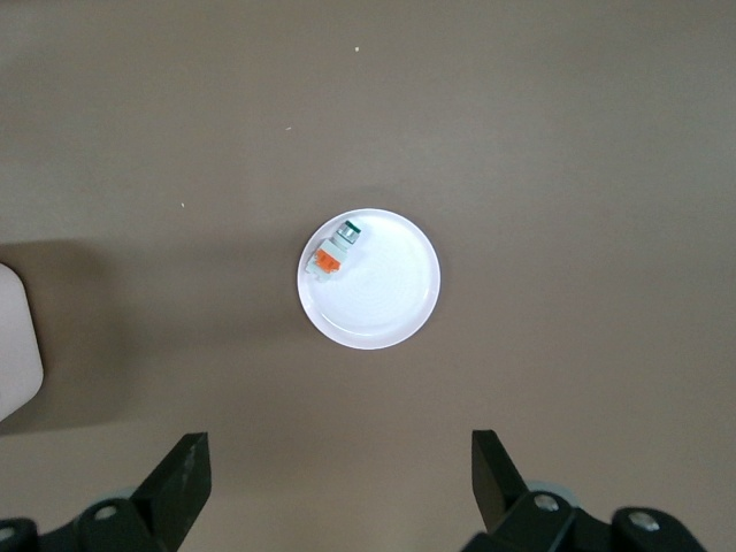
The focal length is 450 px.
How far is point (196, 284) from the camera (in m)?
0.586
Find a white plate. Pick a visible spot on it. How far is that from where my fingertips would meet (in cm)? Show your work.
Where the fingertips would meet: at (341, 439), depth ≈ 16.4 cm
White plate: at (380, 298), depth ≈ 59.4 cm
Ahead = object depth − fingertip depth = 59.4 − 16.4 = 43.0 cm
Right of the fingertips ≈ 2.3 cm
Down from the fingertips ≈ -3.2 cm
Straight-line distance = √(ahead² + right² + down²) = √(43.0² + 2.3² + (-3.2)²) = 43.2 cm
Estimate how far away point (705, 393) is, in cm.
63.4
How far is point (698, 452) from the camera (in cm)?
64.9
